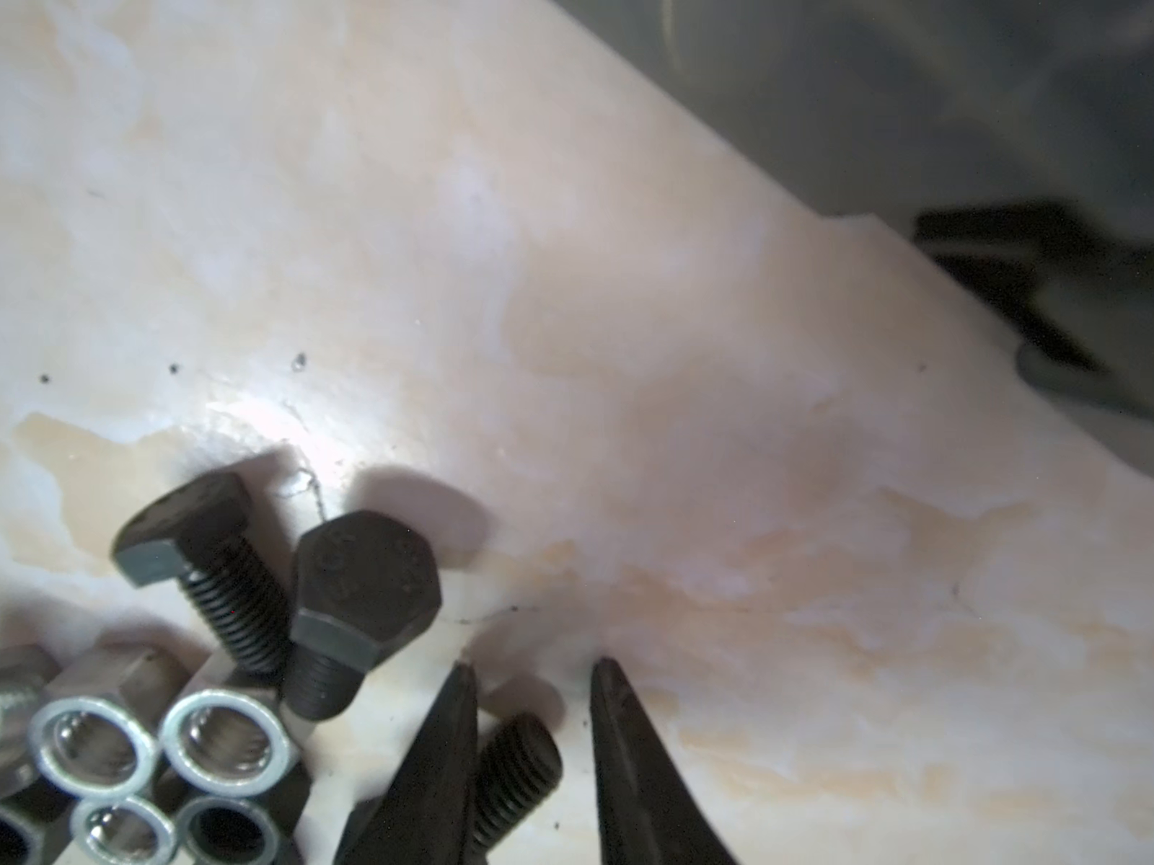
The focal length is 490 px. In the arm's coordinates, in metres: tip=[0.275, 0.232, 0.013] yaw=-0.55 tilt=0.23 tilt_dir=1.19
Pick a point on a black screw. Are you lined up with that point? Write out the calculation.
Black screw: pixel (520, 761)
Spot straight below the gripper: (528, 678)
Gap right in the picture ~ -0.002 m
Gap up in the picture ~ -0.010 m
Picture right, in the arm's axes = (cos(yaw), sin(yaw)) = (cos(-0.55), sin(-0.55)) = (0.853, -0.523)
Picture up, in the arm's axes = (-sin(yaw), cos(yaw)) = (0.523, 0.853)
Move = gap right * picture right + gap up * picture up = -0.002 * (0.853, -0.523) + (-0.010) * (0.523, 0.853) = (-0.007, -0.007) m
Goal = tip + move = (0.275, 0.232) + (-0.007, -0.007) = (0.268, 0.225) m
Length of the move = sqrt((-0.007)**2 + (-0.007)**2) = 0.010 m
Lined up (within 0.02 m)? 0.010 < 0.02, so yes
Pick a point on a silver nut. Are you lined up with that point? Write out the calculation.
Silver nut: pixel (92, 734)
Spot straight below the gripper: (528, 678)
Gap right in the picture ~ -0.084 m
Gap up in the picture ~ -0.008 m
Picture right, in the arm's axes = (cos(yaw), sin(yaw)) = (cos(-0.55), sin(-0.55)) = (0.853, -0.523)
Picture up, in the arm's axes = (-sin(yaw), cos(yaw)) = (0.523, 0.853)
Move = gap right * picture right + gap up * picture up = -0.084 * (0.853, -0.523) + (-0.008) * (0.523, 0.853) = (-0.076, 0.037) m
Goal = tip + move = (0.275, 0.232) + (-0.076, 0.037) = (0.199, 0.269) m
Length of the move = sqrt((-0.076)**2 + 0.037**2) = 0.085 m
Lined up (within 0.02 m)? 0.085 >= 0.02, so no
